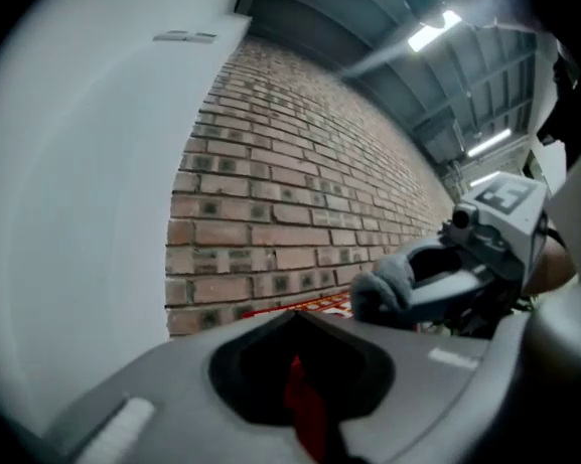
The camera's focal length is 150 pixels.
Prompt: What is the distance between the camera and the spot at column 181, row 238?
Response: 27 cm

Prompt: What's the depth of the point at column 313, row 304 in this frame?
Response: 32 cm

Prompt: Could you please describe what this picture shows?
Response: This is a wide-angle, tilted view of an indoor space with a brick wall, a smooth white panel on the left, bright ceiling lights, and a grey and white mechanical device on the right holding or touching something fuzzy and grey.

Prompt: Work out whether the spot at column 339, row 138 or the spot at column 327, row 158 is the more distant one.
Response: The spot at column 339, row 138

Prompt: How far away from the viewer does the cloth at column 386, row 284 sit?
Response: 9 cm

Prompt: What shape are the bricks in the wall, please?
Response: Rectangular

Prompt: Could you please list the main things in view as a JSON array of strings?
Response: ["brick wall", "white panel", "ceiling lights", "grey and white robotic device", "fuzzy grey item", "grey surface", "black gripper part", "red item"]

